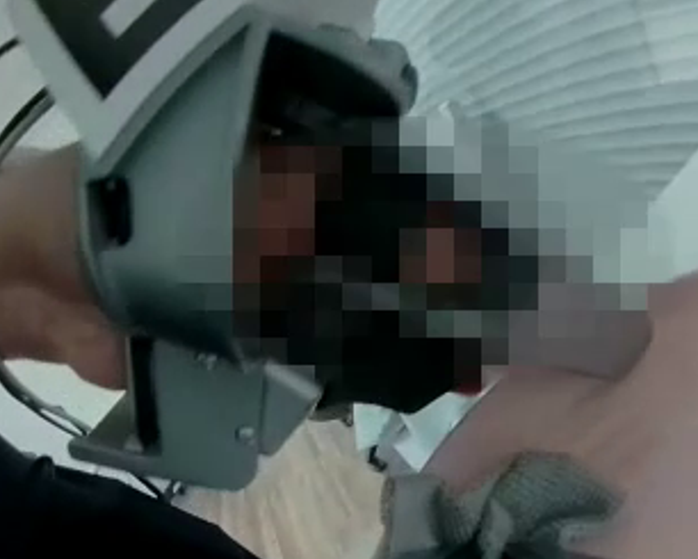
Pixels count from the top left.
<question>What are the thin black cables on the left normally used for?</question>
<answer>Carrying power or data</answer>
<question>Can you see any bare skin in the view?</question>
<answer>Yes, at the left and right.</answer>
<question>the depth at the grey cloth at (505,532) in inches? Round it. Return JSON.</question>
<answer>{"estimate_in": 3}</answer>
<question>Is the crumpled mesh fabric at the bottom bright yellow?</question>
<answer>No, the crumpled mesh fabric at the bottom is grey.</answer>
